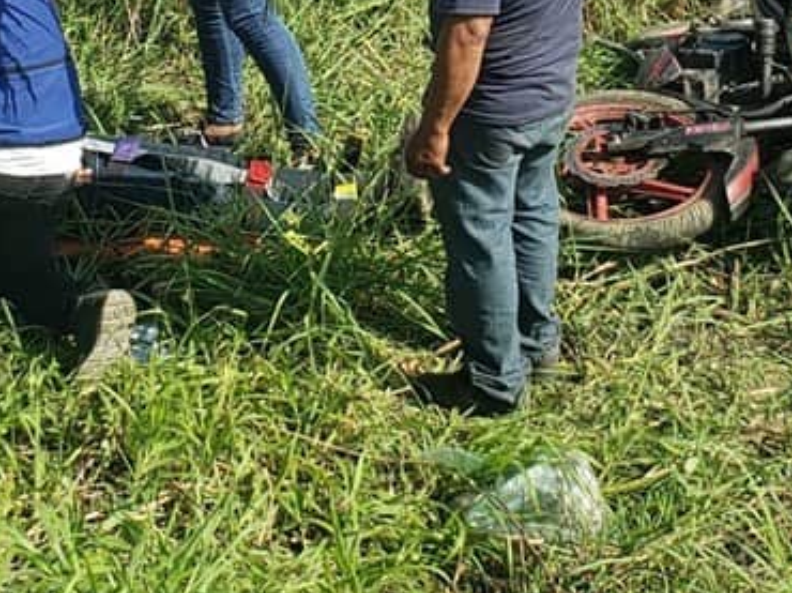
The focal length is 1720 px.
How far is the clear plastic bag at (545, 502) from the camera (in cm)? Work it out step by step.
Endpoints: (467, 522), (601, 489)
Real size ≈ 31.5 cm
Apparent size = √((601 - 467)² + (522 - 489)²) = 138 px
Distance = focal length × real size / apparent size = 1720 × 31.5 / 138 = 392.6 cm
